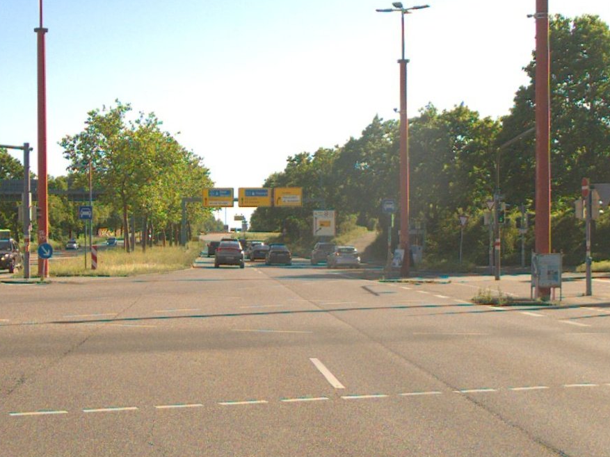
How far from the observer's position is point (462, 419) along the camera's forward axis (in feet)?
33.9

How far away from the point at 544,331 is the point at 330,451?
40.3ft

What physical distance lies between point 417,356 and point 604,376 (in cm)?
282

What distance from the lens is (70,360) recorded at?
14.8m

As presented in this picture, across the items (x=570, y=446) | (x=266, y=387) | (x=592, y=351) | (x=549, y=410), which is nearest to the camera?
(x=570, y=446)

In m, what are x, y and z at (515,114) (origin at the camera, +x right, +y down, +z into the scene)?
(13.03, -6.73, 71.36)

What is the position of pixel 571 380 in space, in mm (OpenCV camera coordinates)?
(3103, 1704, 13440)

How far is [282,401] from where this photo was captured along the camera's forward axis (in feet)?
37.3

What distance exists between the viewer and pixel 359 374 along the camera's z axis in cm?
1382

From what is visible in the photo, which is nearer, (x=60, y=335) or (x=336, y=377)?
(x=336, y=377)

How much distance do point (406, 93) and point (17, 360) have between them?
42823 millimetres

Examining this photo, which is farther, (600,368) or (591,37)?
(591,37)

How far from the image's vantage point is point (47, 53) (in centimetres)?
4732

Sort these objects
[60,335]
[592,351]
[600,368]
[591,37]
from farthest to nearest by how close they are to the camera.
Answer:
[591,37], [60,335], [592,351], [600,368]

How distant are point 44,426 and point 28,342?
25.6 feet

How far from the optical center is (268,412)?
10483 millimetres

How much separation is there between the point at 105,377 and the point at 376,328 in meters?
8.85

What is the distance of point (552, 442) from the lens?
928 cm

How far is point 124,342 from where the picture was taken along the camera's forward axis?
17.4 meters

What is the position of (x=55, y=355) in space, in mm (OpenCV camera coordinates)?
(-3443, 1685, 15290)

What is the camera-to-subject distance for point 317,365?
1447cm

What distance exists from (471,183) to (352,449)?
67.3 meters

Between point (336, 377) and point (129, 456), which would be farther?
point (336, 377)
